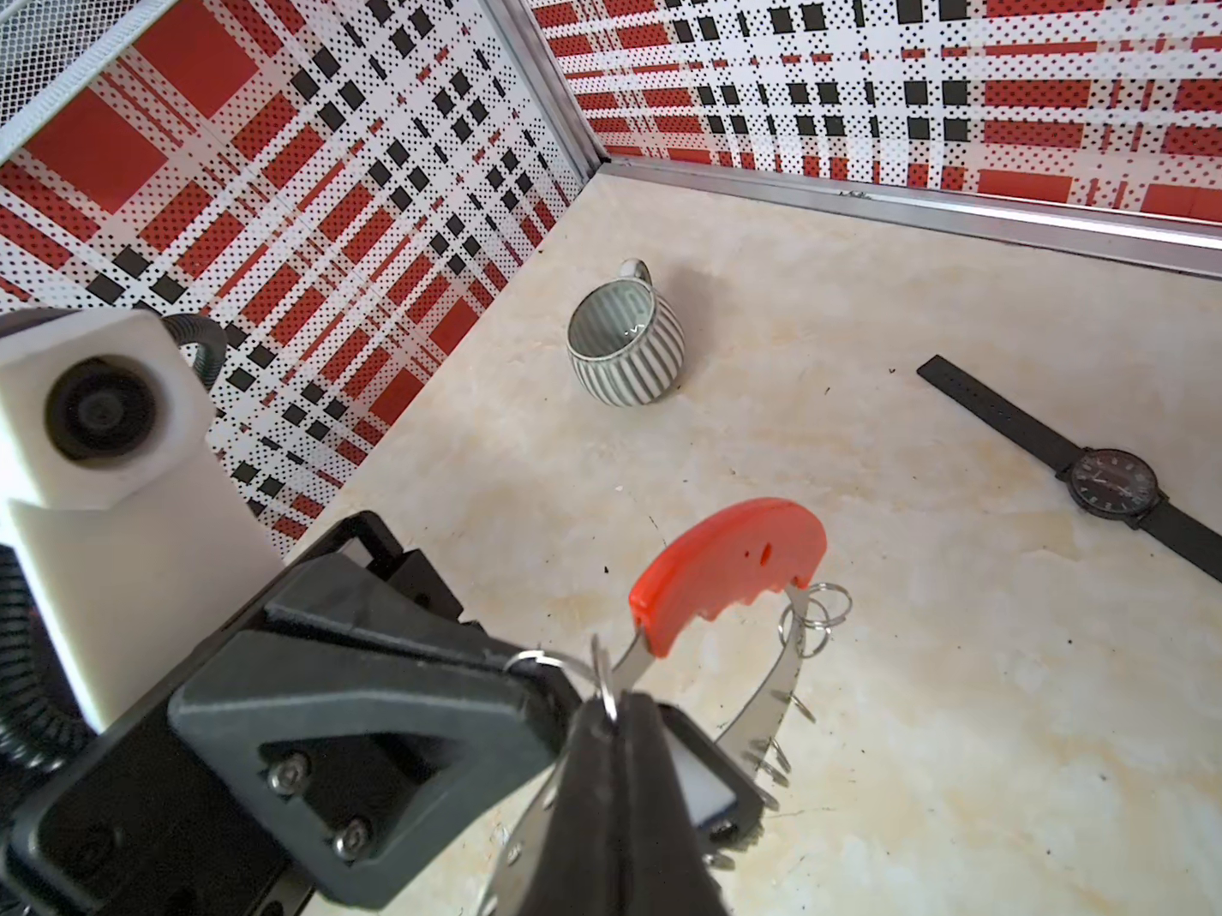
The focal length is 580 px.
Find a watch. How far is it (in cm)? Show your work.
Pixel: (1115, 485)
Edge pixels: (1096, 515), (1130, 453)
Span in the image = sqrt((1130 - 1096)^2 + (515 - 453)^2) = 71 px
Real span ≈ 4.1 cm
Distance from the camera = focal length * real span / span in the image = 580 * 4.1 / 71 = 33.5 cm
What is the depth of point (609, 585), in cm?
45.0
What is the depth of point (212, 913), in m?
0.121
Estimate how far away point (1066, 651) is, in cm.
30.9
